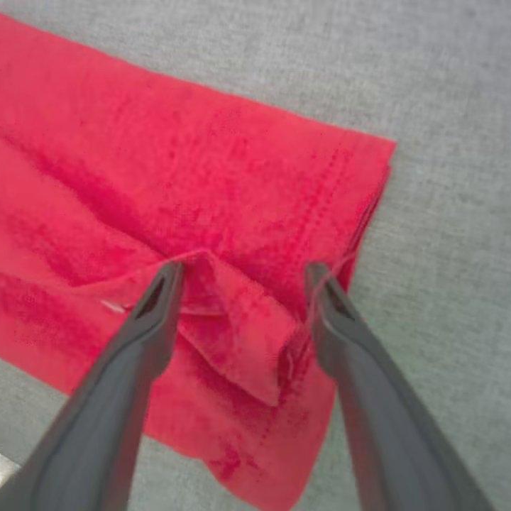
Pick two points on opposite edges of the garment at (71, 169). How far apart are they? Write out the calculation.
Physical size ≈ 13.9 cm
Edges: (8, 360), (109, 56)
Apparent size = sqrt((109 - 8)^2 + (360 - 56)^2) = 320 px
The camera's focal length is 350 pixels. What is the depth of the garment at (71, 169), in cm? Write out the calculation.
Distance from the camera = focal length * physical size / apparent size = 350 * 13.9 / 320 = 15.2 cm
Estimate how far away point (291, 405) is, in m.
0.121
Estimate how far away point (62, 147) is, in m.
0.142
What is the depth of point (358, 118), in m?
0.125
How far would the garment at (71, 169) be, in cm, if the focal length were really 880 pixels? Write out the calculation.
Distance from the camera = focal length * physical size / apparent size = 880 * 13.9 / 320 = 38.2 cm
